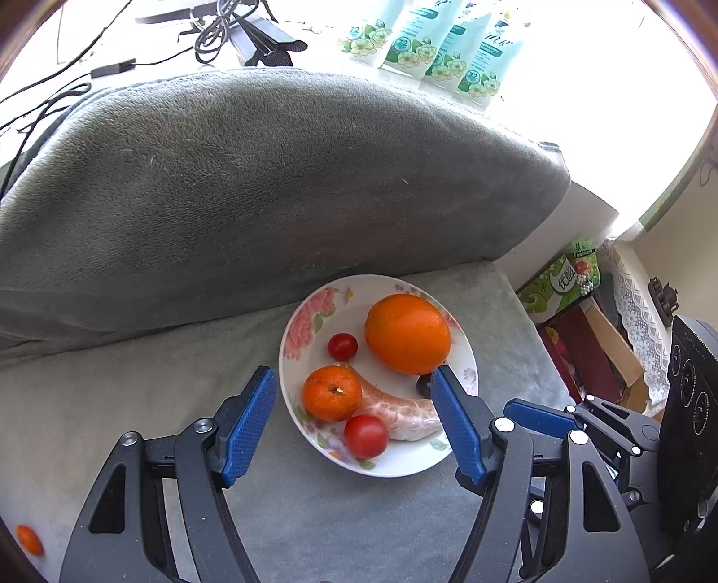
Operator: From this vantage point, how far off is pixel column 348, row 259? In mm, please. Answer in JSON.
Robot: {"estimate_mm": 244}
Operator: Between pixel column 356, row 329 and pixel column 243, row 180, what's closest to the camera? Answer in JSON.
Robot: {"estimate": "pixel column 243, row 180"}
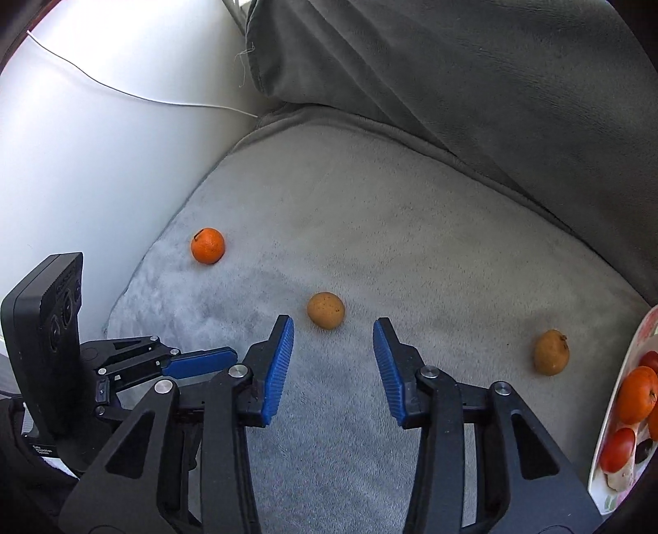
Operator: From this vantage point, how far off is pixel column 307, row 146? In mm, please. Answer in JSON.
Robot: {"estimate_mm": 270}
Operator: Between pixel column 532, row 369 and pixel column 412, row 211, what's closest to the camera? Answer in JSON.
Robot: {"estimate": "pixel column 532, row 369"}
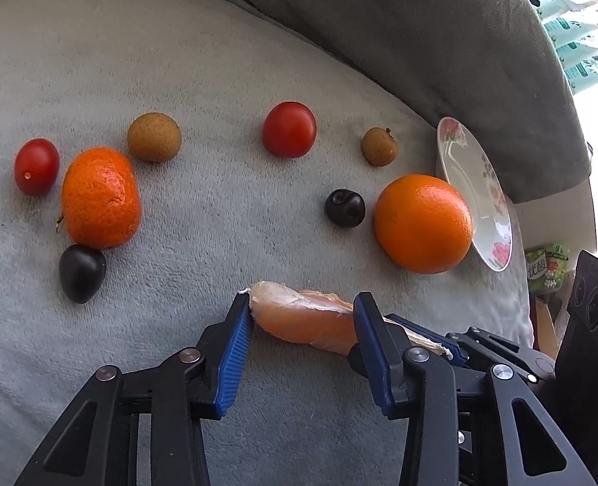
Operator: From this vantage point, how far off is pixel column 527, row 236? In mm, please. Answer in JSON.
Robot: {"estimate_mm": 615}
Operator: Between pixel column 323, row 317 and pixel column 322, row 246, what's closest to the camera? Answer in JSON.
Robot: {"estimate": "pixel column 323, row 317"}
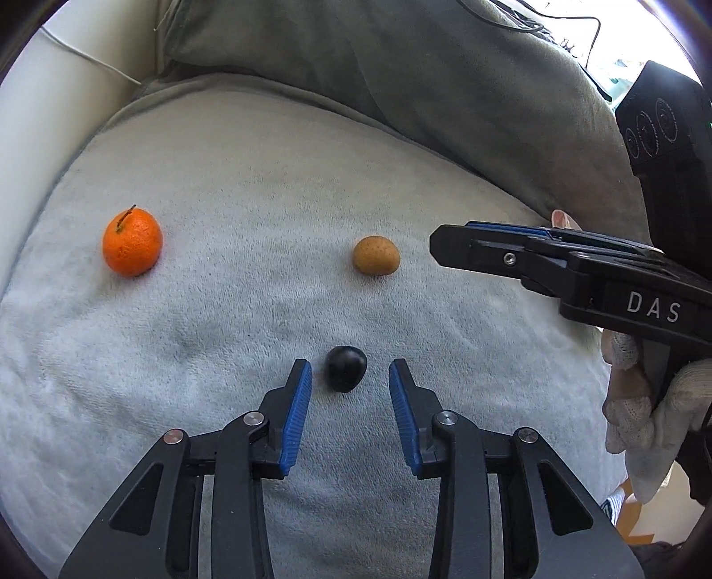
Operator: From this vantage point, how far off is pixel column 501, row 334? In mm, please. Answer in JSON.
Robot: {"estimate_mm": 191}
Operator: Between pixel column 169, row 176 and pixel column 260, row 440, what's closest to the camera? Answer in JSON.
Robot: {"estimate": "pixel column 260, row 440"}
